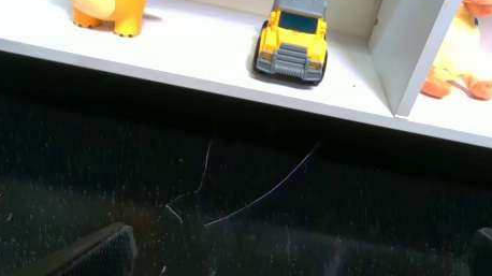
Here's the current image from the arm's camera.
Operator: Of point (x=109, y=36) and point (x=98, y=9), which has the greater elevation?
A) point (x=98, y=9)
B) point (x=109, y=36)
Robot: A) point (x=98, y=9)
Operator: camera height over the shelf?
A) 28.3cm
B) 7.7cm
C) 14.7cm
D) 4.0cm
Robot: C) 14.7cm
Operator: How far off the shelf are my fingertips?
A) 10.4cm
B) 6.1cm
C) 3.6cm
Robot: B) 6.1cm
